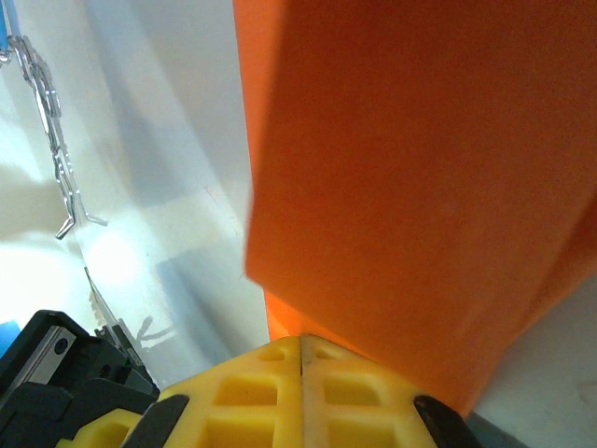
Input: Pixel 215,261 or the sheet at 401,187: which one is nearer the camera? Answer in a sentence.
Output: Between the sheet at 401,187 and pixel 215,261, the nearer to the camera turns out to be the sheet at 401,187.
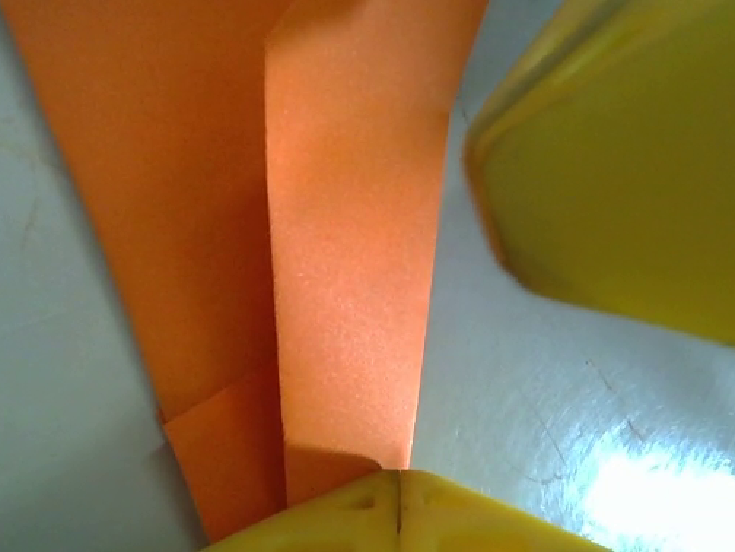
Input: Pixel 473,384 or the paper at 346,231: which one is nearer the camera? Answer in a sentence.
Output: Between the paper at 346,231 and pixel 473,384, the nearer to the camera turns out to be the paper at 346,231.
